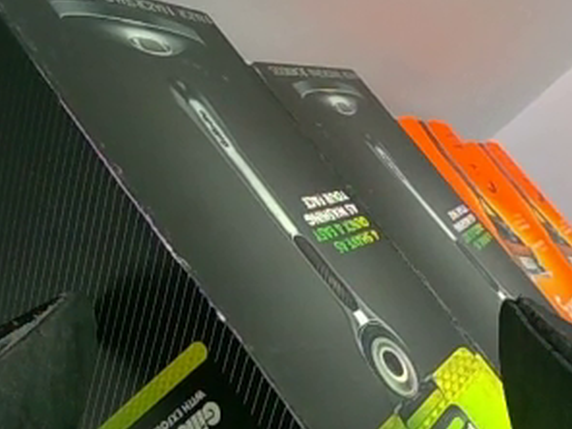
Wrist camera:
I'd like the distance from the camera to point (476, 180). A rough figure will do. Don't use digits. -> Forty-nine centimetres
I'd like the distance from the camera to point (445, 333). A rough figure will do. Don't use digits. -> Twenty centimetres
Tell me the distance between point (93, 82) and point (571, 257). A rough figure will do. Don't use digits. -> Forty-four centimetres
